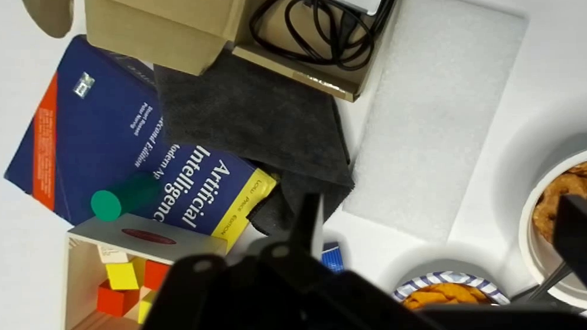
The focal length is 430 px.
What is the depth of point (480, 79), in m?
0.409
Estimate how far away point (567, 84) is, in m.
0.403
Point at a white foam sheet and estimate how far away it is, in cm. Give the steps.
Location: (455, 39)
Endpoints: (396, 228), (467, 3)
Apparent size = sqrt((467 - 396)**2 + (228 - 3)**2) = 236 px
Actual size ~ 23.1 cm
Depth = focal length * actual size / apparent size = 430 * 23.1 / 236 = 42.1 cm
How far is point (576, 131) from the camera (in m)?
0.413
